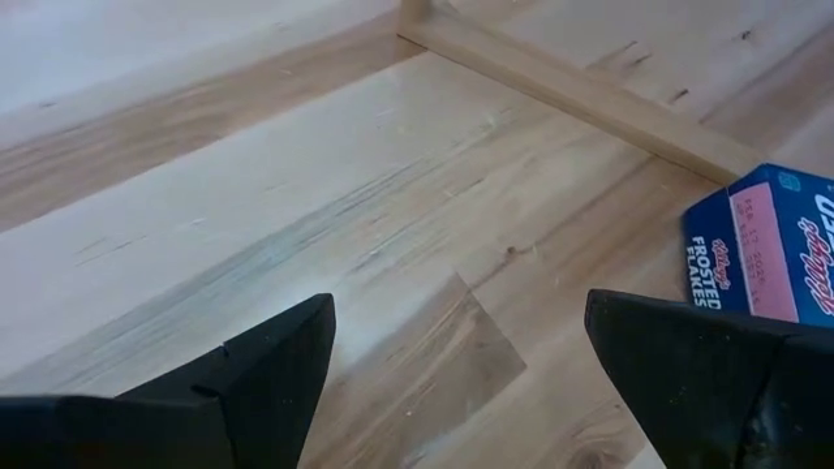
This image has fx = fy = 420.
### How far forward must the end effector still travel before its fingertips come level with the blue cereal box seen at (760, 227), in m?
Close to 0.037 meters.

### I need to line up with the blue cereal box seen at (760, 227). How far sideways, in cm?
I'd say 10.4 centimeters to the right.

